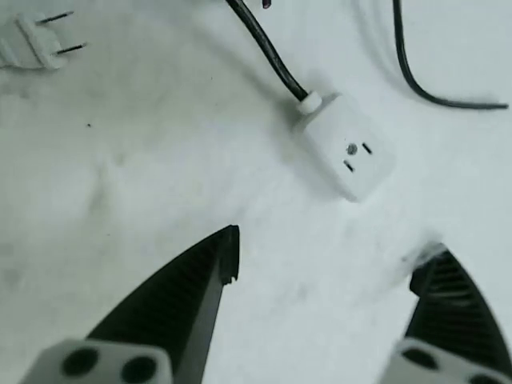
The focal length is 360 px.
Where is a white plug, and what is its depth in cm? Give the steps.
Position in the image: (340, 138)
Endpoints: (306, 98), (379, 184)
Apparent size = sqrt((379 - 306)^2 + (184 - 98)^2) = 113 px
Physical size: about 5.4 cm
Distance = focal length * physical size / apparent size = 360 * 5.4 / 113 = 17.2 cm
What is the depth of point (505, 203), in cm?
21.3
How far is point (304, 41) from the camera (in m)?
0.181
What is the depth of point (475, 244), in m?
0.214
